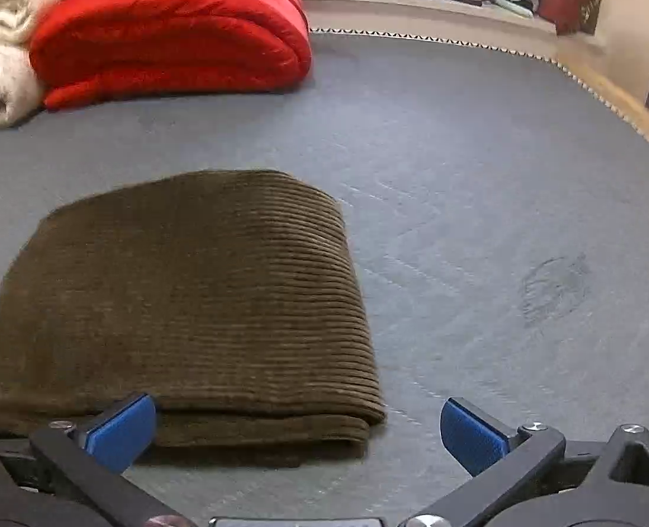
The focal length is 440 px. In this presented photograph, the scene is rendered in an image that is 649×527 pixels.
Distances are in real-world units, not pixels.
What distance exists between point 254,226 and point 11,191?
1.626 feet

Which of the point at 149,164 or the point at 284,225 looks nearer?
the point at 284,225

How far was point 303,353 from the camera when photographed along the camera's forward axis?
32.4 centimetres

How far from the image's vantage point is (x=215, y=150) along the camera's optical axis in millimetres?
661

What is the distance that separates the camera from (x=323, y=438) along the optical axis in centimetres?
29.3

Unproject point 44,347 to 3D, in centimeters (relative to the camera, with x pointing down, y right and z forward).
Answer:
(6.6, -23.2, 31.2)

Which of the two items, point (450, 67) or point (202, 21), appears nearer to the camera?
point (202, 21)

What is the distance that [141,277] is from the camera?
364 millimetres

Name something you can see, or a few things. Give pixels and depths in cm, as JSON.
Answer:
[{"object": "pants", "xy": [184, 311], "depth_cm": 34.2}, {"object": "folded red blanket", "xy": [172, 38], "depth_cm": 75.3}]

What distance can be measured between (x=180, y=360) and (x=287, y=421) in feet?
0.30

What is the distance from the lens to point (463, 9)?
3.956 ft

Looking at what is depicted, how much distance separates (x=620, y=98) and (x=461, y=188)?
2.726ft

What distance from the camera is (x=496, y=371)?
1.213 feet

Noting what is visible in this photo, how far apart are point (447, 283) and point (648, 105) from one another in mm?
1180

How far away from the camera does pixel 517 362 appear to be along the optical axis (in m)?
0.38

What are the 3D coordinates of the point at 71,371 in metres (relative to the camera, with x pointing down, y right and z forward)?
(0.082, -0.198, 0.300)

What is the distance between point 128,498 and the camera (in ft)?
0.20

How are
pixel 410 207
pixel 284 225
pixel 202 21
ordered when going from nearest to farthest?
pixel 284 225
pixel 410 207
pixel 202 21
